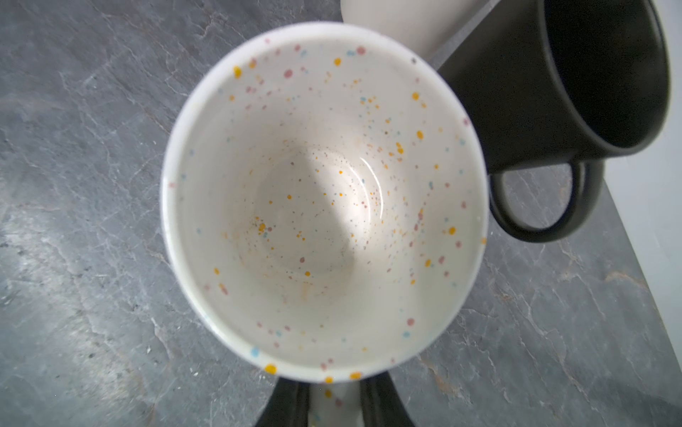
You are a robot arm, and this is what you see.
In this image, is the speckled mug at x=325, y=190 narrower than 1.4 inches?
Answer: no
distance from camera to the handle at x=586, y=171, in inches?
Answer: ~4 inches
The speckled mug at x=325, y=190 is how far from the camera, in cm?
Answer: ~12 centimetres
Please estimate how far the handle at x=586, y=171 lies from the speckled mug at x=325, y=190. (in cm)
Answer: ~12 centimetres
